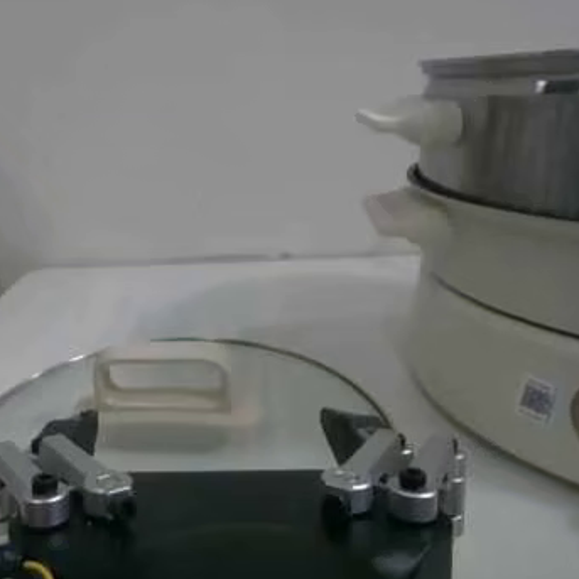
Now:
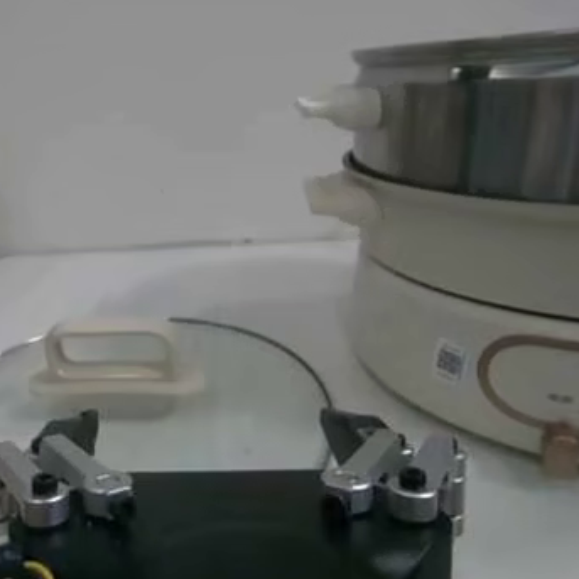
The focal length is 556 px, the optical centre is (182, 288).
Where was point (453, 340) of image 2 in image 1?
[541, 376]
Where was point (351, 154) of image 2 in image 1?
[417, 169]
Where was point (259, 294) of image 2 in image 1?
[305, 312]
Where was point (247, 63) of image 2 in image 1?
[291, 71]
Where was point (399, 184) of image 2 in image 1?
[474, 204]
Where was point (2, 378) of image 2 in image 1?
[43, 402]
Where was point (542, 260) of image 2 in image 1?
out of view
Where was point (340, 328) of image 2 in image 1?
[395, 351]
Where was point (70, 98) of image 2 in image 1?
[107, 108]
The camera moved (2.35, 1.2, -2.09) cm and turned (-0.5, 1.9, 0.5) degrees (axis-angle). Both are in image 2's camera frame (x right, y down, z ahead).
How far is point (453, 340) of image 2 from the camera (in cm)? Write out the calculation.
Match in image 1: (541, 376)
Lens distortion: small
Corrected for the turn = (541, 376) rotated by (0.5, -1.9, -0.5) degrees = (516, 366)
Disparity in x = 516 - 453 = 63 px
Pixels from centre = 516 - 182 = 334 px
Depth = (focal length · move right - pixels from centre · move ahead) / disparity = (556 · 2.35 - 334 · (-2.09)) / 63 = (1306.6 - (-698.06)) / 63 = 2004.66 / 63 = 31.8 cm
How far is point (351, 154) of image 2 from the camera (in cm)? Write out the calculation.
Match in image 1: (417, 169)
Lens distortion: small
Corrected for the turn = (417, 169) rotated by (0.5, -1.9, -0.5) degrees = (395, 164)
Disparity in x = 395 - 351 = 44 px
Pixels from centre = 395 - 182 = 213 px
Depth = (focal length · move right - pixels from centre · move ahead) / disparity = (556 · 2.35 - 213 · (-2.09)) / 44 = (1306.6 - (-445.17)) / 44 = 1751.77 / 44 = 39.8 cm
